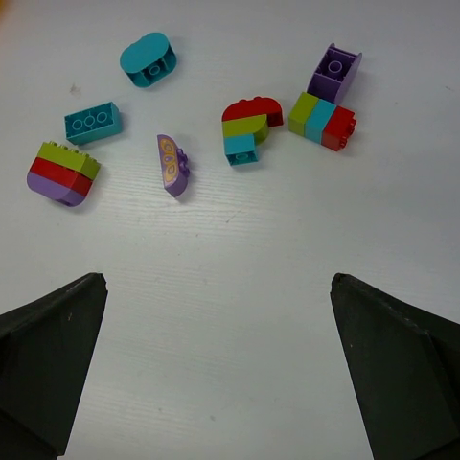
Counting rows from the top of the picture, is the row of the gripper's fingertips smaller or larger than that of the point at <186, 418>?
The row number is smaller for the gripper's fingertips.
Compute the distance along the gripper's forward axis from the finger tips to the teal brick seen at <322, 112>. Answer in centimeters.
The teal brick seen at <322, 112>: 25.0 centimeters.
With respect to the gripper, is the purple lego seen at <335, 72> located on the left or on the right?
I'm going with right.
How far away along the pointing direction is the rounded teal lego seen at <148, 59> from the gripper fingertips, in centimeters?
About 34.6 centimeters along the axis.
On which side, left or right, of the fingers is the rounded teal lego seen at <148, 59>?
Looks like left.
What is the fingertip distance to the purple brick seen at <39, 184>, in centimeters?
Estimated at 34.9 centimeters.
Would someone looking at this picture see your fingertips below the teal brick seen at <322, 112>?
Yes.
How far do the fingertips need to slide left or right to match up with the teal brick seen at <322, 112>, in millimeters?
Close to 103 millimeters to the right.
